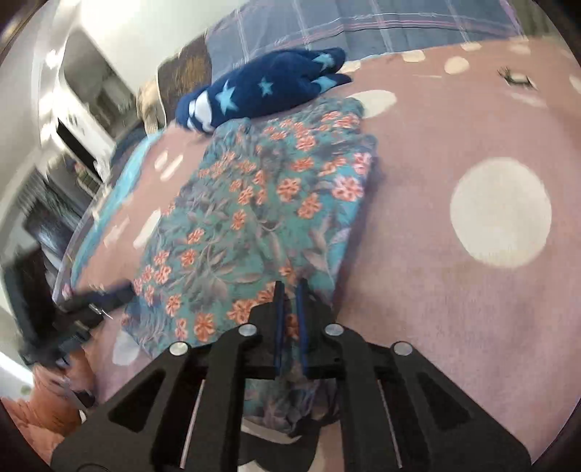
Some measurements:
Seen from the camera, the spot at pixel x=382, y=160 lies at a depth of 14.8cm.
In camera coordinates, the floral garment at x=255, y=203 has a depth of 16.7cm.
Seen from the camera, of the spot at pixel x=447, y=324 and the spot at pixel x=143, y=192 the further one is the spot at pixel x=143, y=192.
